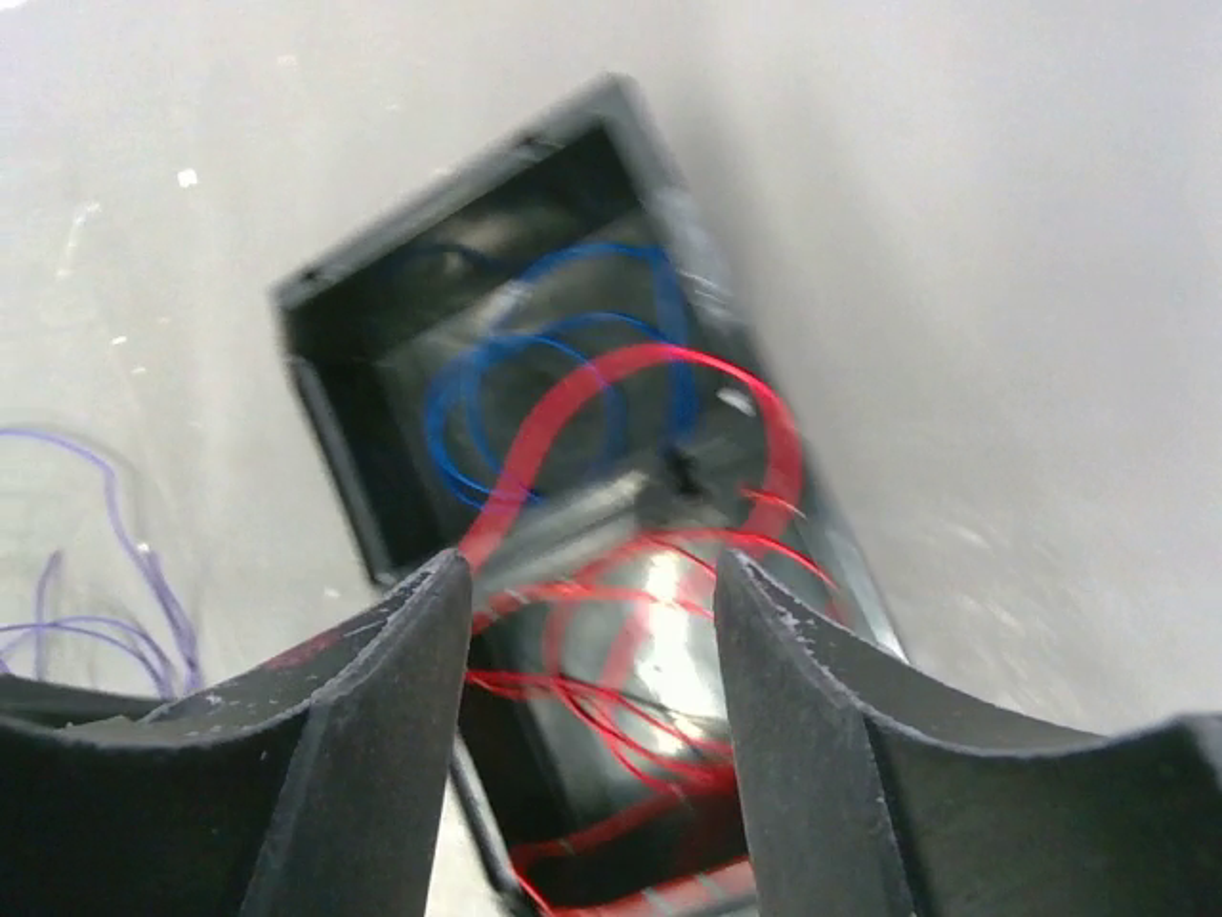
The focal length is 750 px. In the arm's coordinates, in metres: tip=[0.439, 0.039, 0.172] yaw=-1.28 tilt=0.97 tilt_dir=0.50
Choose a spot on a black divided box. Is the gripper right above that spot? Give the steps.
Black divided box: at (379, 314)
Spot straight below the gripper: (708, 541)
Error right in the picture ≈ -0.125 m
Error up in the picture ≈ 0.089 m
Picture right, in the arm's axes = (cos(yaw), sin(yaw)) = (cos(-1.28), sin(-1.28)) = (0.287, -0.958)
Picture up, in the arm's axes = (-sin(yaw), cos(yaw)) = (0.958, 0.287)
Move = error right × picture right + error up × picture up = -0.125 × (0.287, -0.958) + 0.089 × (0.958, 0.287) = (0.049, 0.145) m
Target = tip + move = (0.439, 0.039) + (0.049, 0.145) = (0.488, 0.184) m
Distance to move = √(0.049² + 0.145²) = 0.153 m
Lined up (within 0.02 m)? 0.153 ≥ 0.02, so no
